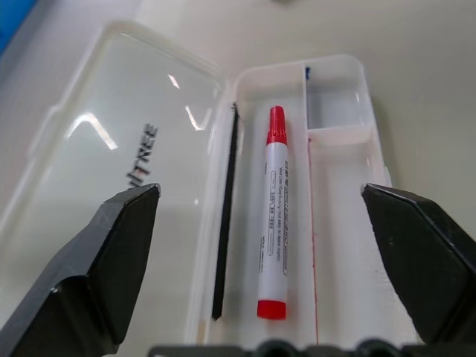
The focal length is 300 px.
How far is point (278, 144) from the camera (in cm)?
18.3
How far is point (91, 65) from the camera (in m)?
0.156
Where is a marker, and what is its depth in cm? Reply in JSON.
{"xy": [274, 216], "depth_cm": 16.7}
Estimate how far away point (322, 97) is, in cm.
20.6
